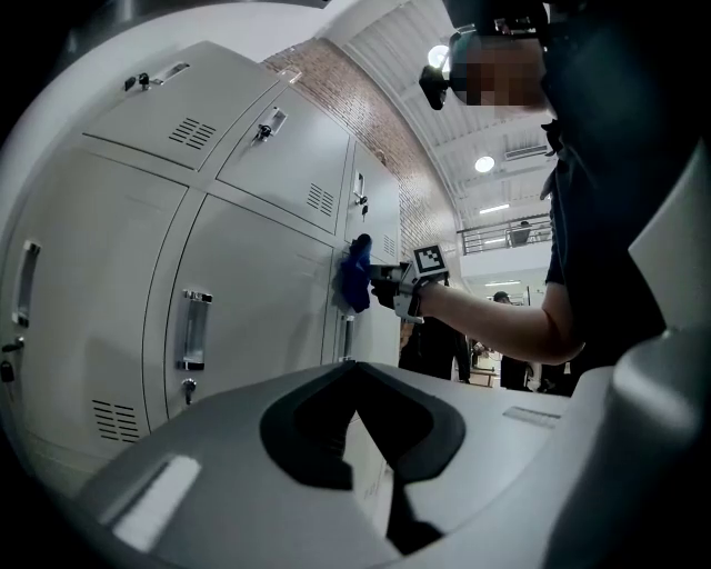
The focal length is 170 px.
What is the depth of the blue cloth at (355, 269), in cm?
40.0
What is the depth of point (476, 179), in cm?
378.9
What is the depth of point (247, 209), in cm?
23.8
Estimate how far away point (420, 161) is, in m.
2.946
